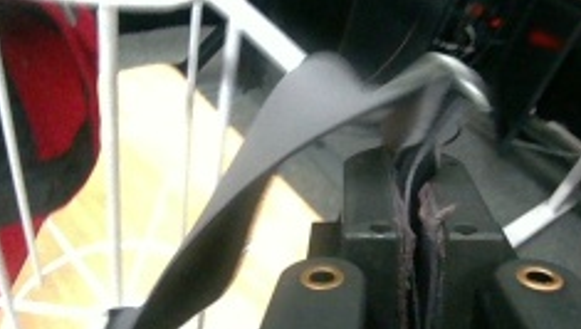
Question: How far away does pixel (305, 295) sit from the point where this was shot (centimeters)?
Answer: Estimated at 6.8 centimeters.

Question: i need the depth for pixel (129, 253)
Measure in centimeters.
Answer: I'd estimate 54.7 centimeters.

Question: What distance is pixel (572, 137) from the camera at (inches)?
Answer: The camera is 77.0 inches from pixel (572, 137).

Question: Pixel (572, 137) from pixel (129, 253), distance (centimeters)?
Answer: That's roughly 188.4 centimeters.

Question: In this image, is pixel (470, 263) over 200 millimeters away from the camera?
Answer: no

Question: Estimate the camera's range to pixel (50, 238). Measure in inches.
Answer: Close to 21.4 inches.

